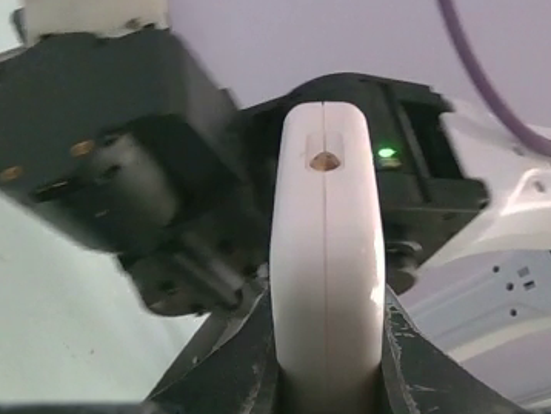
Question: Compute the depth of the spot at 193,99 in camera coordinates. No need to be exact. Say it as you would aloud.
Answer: One hundred eighty-six millimetres

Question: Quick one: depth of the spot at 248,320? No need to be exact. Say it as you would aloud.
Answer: One hundred twenty-four millimetres

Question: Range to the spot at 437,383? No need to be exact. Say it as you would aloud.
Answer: Ninety-one millimetres

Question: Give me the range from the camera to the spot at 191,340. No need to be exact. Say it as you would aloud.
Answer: Five hundred sixty-nine millimetres

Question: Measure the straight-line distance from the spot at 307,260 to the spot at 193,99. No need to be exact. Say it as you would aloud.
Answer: One hundred eight millimetres

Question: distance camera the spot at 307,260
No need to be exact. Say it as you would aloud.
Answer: Ninety-one millimetres

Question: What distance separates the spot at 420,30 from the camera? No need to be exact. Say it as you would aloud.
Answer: Seven hundred sixty-six millimetres

